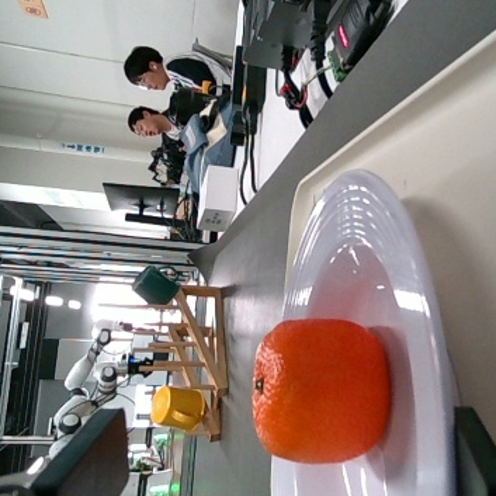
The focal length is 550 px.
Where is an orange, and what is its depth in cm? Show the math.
Position in the image: (321, 396)
Edge pixels: (321, 319), (321, 462)
Size in pixels = 462 − 319 = 143 px
True size ≈ 5.8 cm
Depth = focal length × true size / size in pixels = 550 × 5.8 / 143 = 22.3 cm
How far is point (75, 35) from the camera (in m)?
3.736
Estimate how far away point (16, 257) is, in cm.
177.7
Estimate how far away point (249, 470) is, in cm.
59.4
